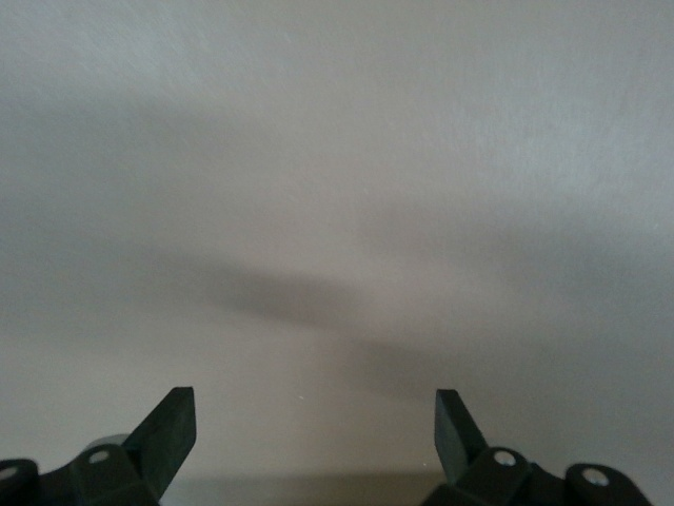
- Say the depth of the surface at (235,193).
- Looking through the camera, the surface at (235,193) is about 22.4 centimetres away.
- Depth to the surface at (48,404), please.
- Judging by eye, the surface at (48,404) is 26.6 centimetres from the camera.
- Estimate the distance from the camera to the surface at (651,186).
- The surface at (651,186) sits 22.1 centimetres from the camera.
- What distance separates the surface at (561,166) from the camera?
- Along the camera's viewing axis, the surface at (561,166) is 21.8 centimetres out.
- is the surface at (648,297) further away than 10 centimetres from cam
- yes
